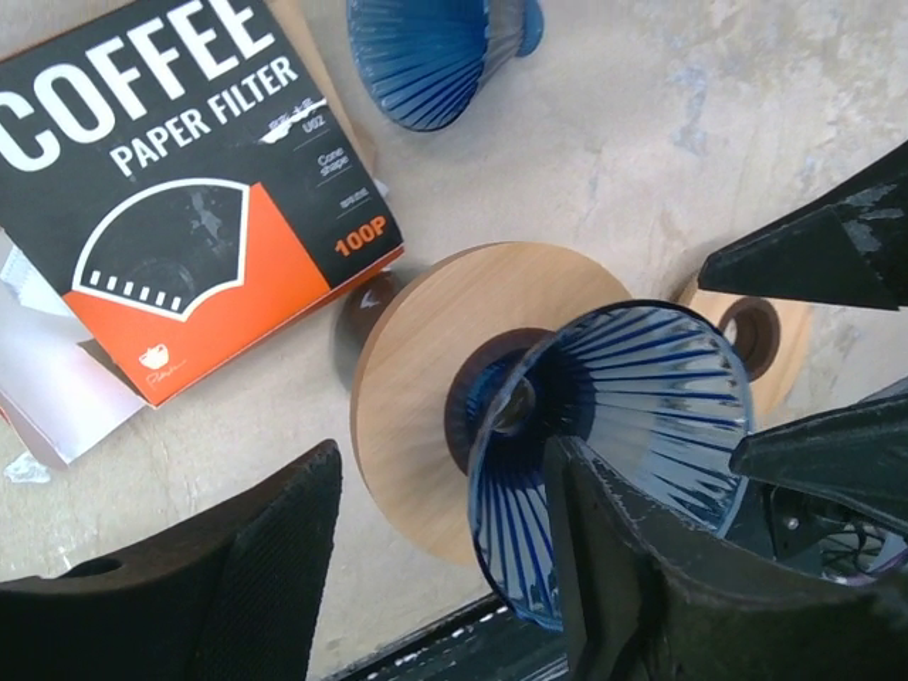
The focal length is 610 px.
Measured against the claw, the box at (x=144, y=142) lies left.
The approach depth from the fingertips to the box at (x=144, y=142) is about 0.134 m.
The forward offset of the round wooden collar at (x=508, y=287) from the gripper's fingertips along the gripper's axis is 0.072 m.
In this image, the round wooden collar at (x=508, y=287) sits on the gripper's right.
